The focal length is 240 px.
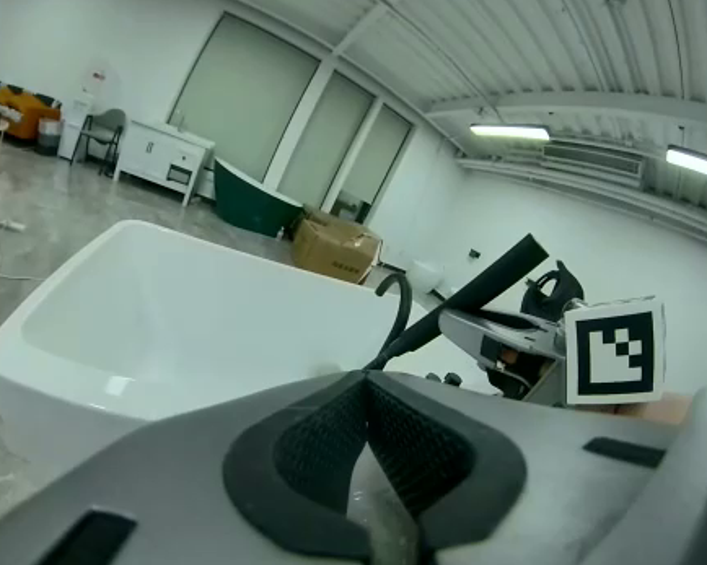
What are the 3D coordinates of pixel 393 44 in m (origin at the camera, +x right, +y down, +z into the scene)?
(0.478, -3.003, 2.260)

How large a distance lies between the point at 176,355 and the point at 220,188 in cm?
253.0

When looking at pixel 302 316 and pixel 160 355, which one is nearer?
pixel 160 355

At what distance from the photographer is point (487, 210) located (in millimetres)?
3933

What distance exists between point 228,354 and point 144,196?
2716 mm

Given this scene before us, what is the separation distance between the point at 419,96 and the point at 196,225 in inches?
150.45

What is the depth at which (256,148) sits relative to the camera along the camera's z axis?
3197 mm

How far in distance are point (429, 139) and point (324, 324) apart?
422.7 cm

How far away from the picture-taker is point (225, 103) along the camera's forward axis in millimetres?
2709

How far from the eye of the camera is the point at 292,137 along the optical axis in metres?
3.214

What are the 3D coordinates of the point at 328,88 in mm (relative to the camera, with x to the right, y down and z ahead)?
(-422, -2940, 3076)

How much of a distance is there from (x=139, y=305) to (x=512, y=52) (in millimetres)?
3352

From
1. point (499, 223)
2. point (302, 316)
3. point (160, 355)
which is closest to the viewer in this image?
point (160, 355)

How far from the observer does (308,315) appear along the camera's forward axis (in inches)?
44.65

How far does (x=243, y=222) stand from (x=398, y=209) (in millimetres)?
2718

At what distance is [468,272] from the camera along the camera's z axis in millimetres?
4079

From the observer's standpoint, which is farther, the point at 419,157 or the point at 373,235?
the point at 419,157

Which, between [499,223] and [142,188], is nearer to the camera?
[142,188]

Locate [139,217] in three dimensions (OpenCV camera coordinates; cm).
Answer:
(-213.8, -58.6, 196.8)

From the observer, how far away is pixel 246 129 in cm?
300.2

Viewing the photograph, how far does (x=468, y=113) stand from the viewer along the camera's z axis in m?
2.813

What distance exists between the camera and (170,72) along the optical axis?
7.079 feet

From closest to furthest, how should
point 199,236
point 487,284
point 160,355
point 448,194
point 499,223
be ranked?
point 487,284, point 160,355, point 199,236, point 499,223, point 448,194
